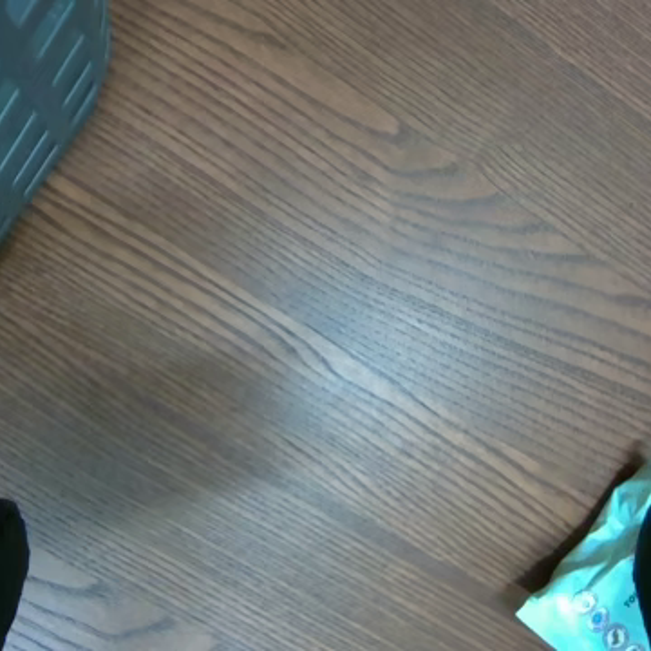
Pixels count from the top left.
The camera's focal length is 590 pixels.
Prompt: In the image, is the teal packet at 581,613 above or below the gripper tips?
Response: below

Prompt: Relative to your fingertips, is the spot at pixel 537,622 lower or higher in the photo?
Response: lower

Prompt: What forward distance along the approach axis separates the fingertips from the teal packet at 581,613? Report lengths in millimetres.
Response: 138

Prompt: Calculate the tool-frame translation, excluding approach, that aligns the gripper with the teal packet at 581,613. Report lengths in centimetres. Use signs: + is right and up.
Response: [13.5, -19.7]

